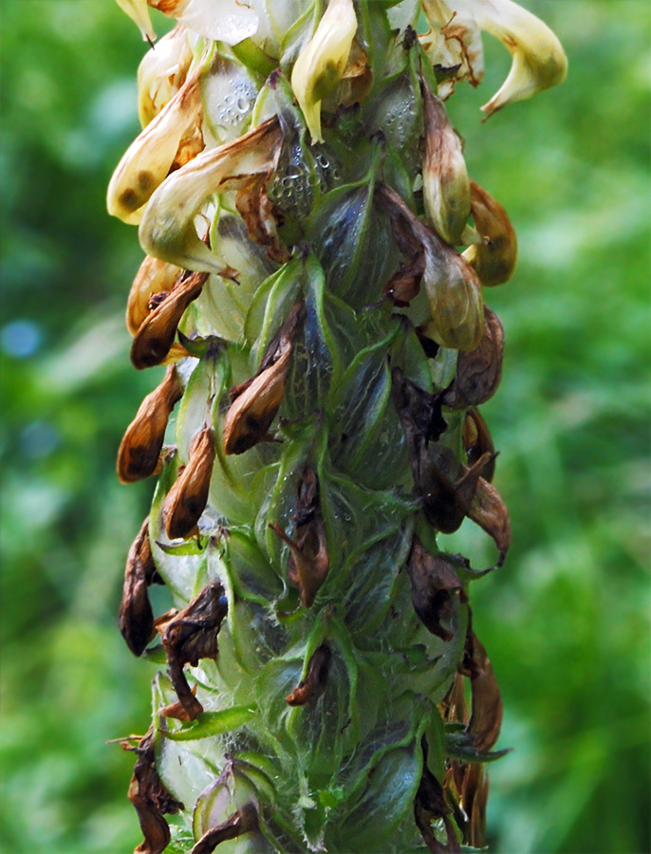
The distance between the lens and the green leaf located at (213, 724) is 18.6 centimeters.
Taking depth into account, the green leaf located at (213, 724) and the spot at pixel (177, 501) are 2.6 centimeters apart.
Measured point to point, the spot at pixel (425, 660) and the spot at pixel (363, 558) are 1.4 centimeters apart.
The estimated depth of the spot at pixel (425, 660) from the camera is 19.0 centimeters.
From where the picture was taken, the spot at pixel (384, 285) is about 18.8 centimeters away.
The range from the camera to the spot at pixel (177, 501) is 18.4 centimeters.
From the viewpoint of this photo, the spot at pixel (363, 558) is 18.8 centimeters away.
